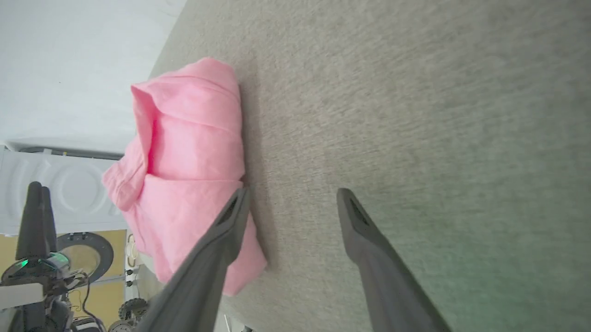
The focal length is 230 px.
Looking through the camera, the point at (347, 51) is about 0.11 metres away.
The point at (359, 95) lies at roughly 0.10 metres from the camera.
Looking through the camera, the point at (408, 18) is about 0.09 metres away.
